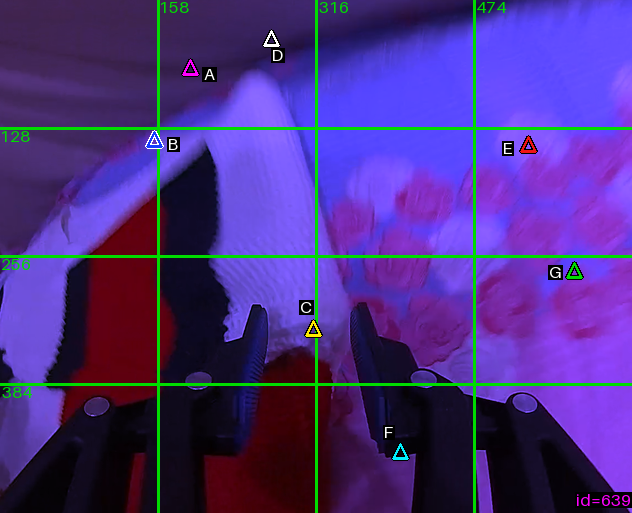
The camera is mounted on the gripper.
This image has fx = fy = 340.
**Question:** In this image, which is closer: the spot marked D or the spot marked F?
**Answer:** Between the spot marked D and the spot marked F, the one more in the foreground is the spot marked F.

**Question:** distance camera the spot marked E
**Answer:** From the lens, the spot marked E is about 172 millimeters away.

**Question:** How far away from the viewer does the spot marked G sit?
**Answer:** The spot marked G has a depth from the camera of 132 millimeters.

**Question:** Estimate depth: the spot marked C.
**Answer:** The spot marked C has a depth from the camera of 154 millimeters.

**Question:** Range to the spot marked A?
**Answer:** From the viewpoint of this photo, the spot marked A is 308 millimeters away.

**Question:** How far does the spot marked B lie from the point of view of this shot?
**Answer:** From where the picture was taken, the spot marked B is about 376 millimeters away.

